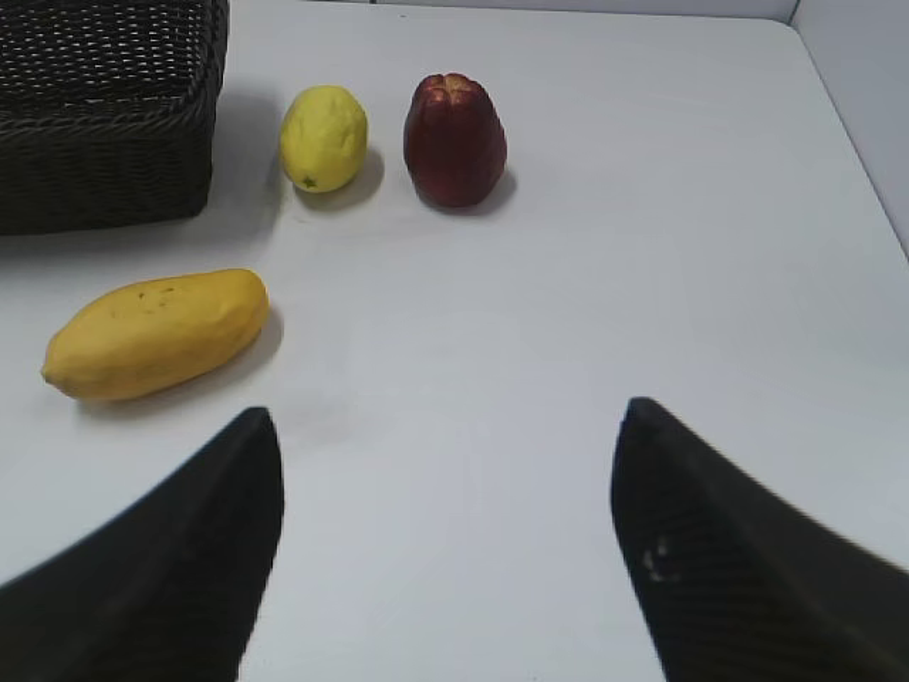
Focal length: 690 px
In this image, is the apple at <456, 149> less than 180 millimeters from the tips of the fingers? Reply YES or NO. NO
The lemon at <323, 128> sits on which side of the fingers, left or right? left
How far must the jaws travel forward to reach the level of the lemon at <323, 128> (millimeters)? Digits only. 375
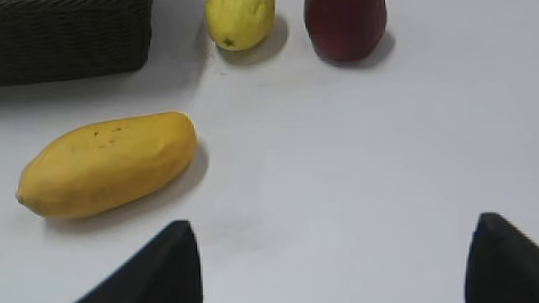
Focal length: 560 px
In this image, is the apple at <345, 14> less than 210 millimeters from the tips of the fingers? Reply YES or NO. NO
